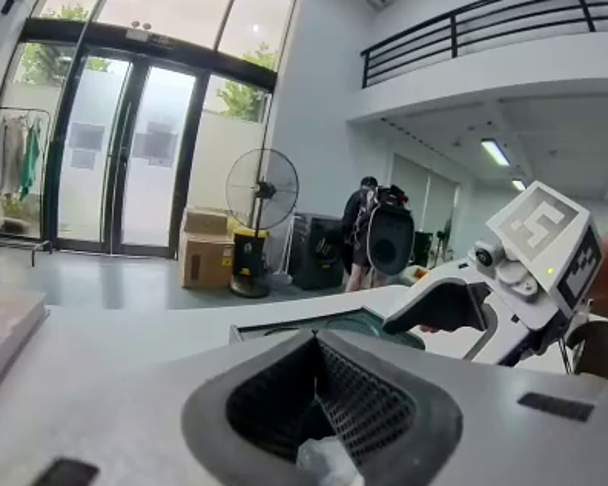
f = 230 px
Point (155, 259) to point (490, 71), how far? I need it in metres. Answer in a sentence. I get 4.57 meters.
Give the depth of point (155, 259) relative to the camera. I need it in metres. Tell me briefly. Estimated at 2.81 meters.
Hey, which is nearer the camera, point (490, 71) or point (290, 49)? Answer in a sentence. Point (490, 71) is nearer the lens.
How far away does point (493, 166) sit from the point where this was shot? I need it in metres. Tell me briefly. Approximately 4.22 meters.
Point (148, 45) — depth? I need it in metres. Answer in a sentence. Its depth is about 2.00 meters.
